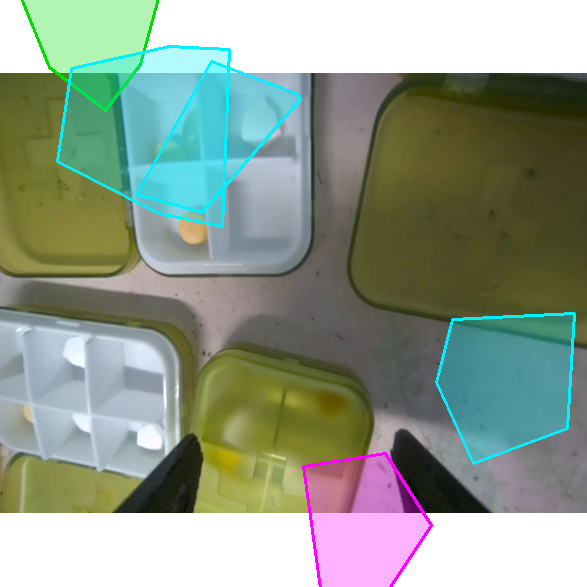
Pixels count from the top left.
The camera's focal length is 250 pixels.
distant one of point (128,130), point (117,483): point (117,483)
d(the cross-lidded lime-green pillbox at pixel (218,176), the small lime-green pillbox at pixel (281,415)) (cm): 9
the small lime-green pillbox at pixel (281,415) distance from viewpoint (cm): 10
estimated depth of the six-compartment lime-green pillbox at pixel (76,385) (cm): 12
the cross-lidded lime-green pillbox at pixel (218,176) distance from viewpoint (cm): 9
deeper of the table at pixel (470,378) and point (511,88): table at pixel (470,378)
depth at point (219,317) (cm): 11
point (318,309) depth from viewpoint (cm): 11
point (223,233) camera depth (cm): 10
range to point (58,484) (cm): 13
